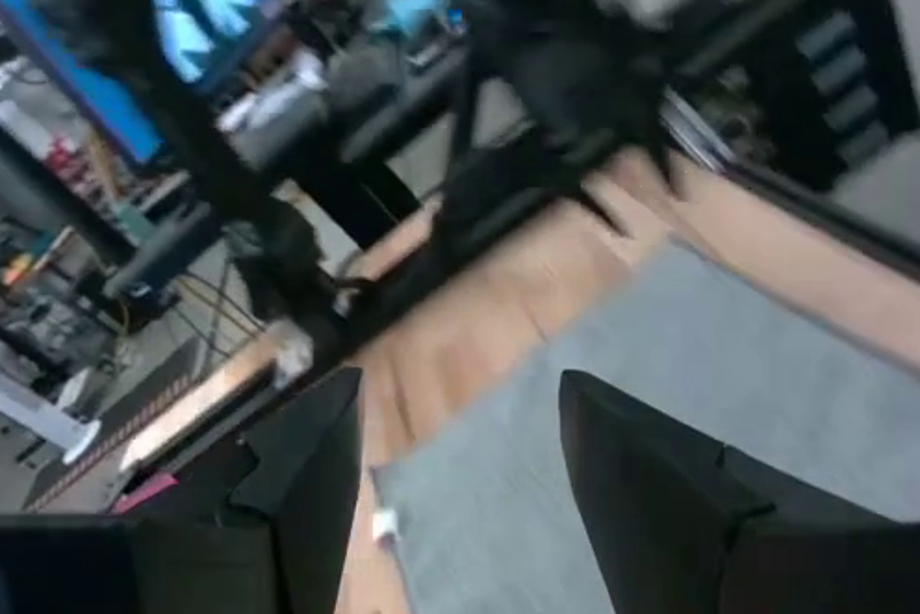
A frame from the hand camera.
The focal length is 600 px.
What's the lateral misalignment of the cloth seen at column 774, row 396 relative to the jaws in meters?
right 0.182 m
distance from camera to the cloth seen at column 774, row 396 in meters?
0.314 m
